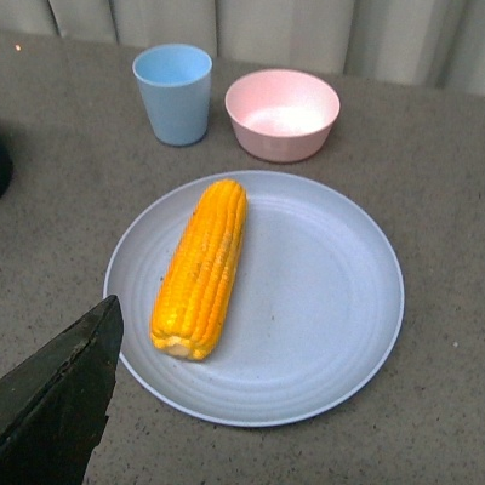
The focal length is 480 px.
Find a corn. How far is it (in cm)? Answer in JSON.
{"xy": [201, 263], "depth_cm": 34.7}
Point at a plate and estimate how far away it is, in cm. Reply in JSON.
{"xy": [295, 303], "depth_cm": 38.1}
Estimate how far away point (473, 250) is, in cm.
43.3
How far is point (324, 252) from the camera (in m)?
0.416
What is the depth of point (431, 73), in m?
0.646
